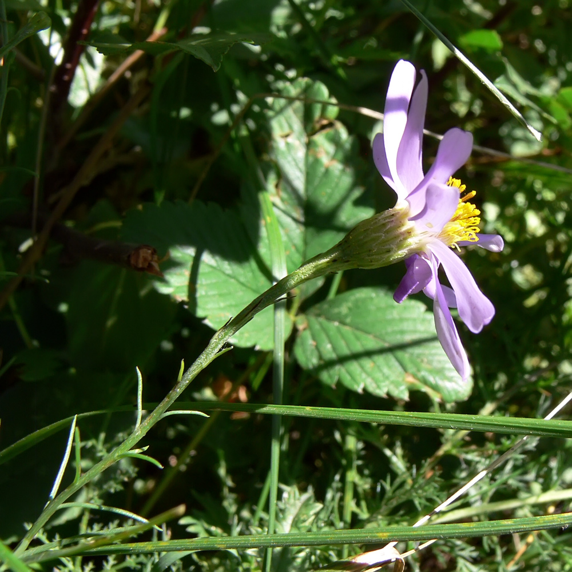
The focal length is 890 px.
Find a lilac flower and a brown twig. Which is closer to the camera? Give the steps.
Lilac flower: pixel (432, 211), depth ≈ 10.1 cm
Brown twig: pixel (95, 247), depth ≈ 12.8 cm
Compare the depths: 10.1 < 12.8
Closer to the camera: lilac flower
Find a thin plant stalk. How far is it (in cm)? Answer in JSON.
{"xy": [190, 373], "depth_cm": 9.7}
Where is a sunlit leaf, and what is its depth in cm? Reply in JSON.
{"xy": [377, 346], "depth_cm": 13.5}
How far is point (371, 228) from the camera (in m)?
0.105
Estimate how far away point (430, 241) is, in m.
0.108
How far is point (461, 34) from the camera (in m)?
0.162
